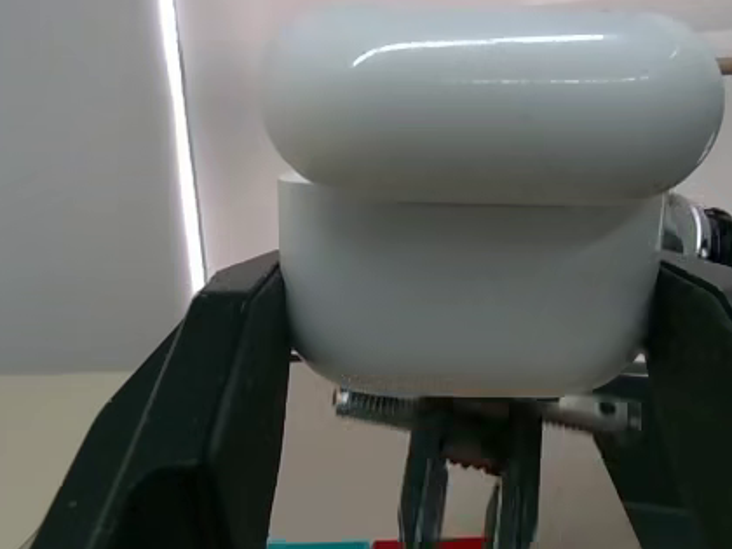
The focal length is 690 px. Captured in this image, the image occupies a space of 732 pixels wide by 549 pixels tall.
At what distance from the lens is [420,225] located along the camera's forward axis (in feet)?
0.279

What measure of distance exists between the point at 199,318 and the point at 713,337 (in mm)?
58

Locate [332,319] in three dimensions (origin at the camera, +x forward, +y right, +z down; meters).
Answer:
(0.091, -0.004, 0.006)

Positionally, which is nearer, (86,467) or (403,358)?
(86,467)

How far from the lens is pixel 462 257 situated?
86 mm

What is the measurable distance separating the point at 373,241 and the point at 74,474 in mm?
42

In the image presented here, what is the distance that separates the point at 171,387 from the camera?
68 mm

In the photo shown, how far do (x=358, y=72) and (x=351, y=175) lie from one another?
1.1 centimetres

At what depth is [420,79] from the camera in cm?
7.0

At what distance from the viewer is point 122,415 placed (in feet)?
0.219

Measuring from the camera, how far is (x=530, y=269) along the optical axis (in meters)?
0.086

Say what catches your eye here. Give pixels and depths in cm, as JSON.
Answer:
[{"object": "white case", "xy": [473, 255], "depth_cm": 8.6}]

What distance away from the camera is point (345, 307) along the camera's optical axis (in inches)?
3.56

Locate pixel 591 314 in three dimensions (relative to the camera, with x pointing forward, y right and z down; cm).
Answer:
(8.7, 2.9, 0.5)

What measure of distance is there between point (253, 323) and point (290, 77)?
0.028 metres

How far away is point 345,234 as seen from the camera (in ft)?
0.285
